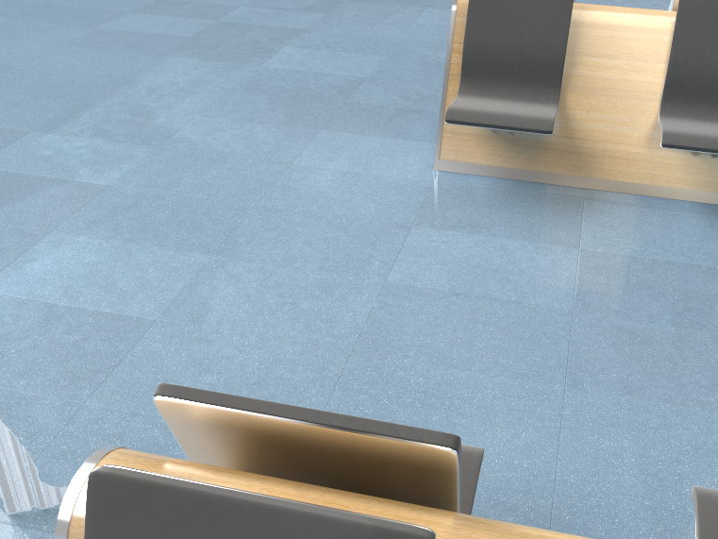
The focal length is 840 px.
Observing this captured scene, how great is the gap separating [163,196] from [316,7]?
3.71 metres

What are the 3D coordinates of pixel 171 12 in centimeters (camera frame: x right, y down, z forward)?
(-150, -205, 688)

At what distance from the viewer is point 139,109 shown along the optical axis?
4957 mm

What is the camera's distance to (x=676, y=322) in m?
3.08

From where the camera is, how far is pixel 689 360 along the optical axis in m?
2.88

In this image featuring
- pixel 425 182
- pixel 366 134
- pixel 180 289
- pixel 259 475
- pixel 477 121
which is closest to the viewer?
pixel 259 475

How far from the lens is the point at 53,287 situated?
328 cm

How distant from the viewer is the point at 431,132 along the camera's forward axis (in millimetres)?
4709

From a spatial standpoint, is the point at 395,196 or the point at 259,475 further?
the point at 395,196

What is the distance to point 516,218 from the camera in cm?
381

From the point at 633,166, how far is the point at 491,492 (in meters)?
2.24

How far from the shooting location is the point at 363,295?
10.6ft

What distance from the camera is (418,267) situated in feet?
11.2

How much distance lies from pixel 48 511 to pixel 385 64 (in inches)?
164

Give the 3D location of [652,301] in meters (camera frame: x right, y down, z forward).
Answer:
(1.14, 0.12, 3.21)

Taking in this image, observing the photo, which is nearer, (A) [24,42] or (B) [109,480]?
(B) [109,480]

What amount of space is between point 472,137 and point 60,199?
198 centimetres

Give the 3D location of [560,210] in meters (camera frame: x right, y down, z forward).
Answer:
(0.95, -0.28, 3.89)

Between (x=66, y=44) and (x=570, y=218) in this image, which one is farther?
(x=66, y=44)

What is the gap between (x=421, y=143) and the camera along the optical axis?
457 cm

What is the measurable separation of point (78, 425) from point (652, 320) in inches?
80.4

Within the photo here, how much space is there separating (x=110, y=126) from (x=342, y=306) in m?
2.23

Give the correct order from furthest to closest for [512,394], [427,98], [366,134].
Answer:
[427,98]
[366,134]
[512,394]
